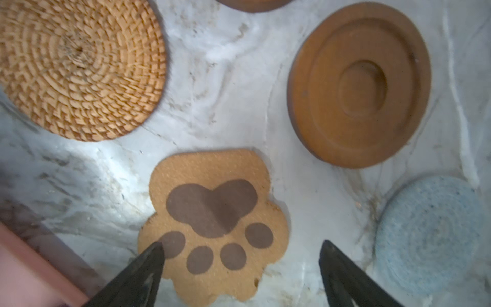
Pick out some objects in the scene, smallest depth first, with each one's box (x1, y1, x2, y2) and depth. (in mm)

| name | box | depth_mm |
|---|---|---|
| woven rattan coaster | [0, 0, 166, 141] | 112 |
| brown wooden coaster | [288, 2, 431, 168] | 129 |
| brown wooden coaster | [138, 150, 289, 307] | 134 |
| light blue round coaster | [375, 176, 484, 295] | 153 |

